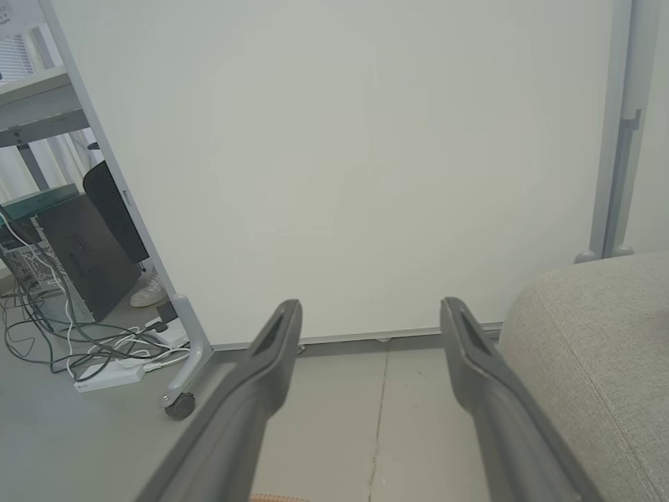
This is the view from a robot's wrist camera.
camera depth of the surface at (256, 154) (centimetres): 67
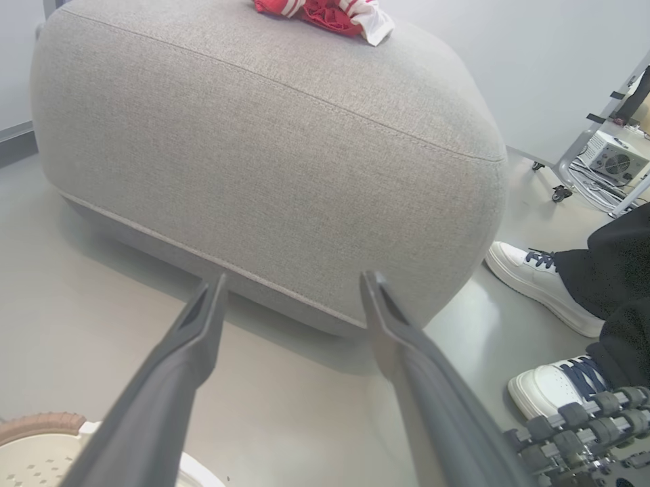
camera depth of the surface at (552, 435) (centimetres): 31
